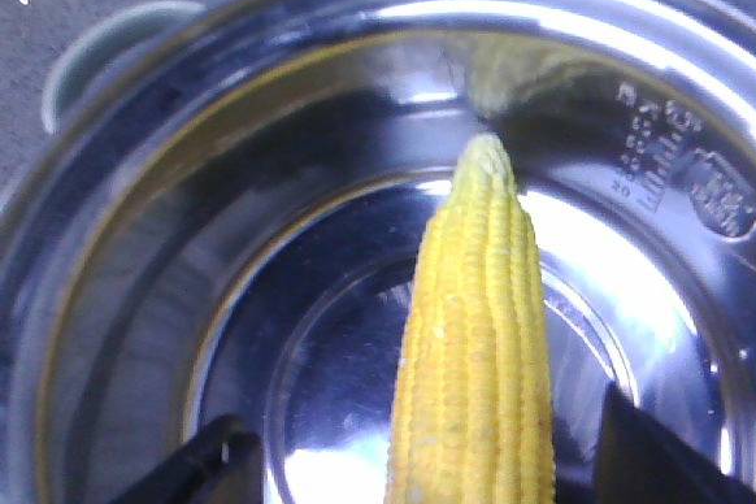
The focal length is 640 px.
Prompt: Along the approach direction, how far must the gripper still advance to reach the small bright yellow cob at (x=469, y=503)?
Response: 1.0 cm

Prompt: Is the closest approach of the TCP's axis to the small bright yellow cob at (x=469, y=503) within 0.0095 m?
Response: no

